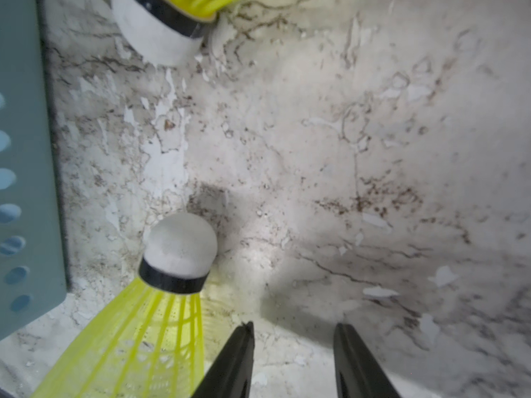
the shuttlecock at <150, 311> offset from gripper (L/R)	49 mm left
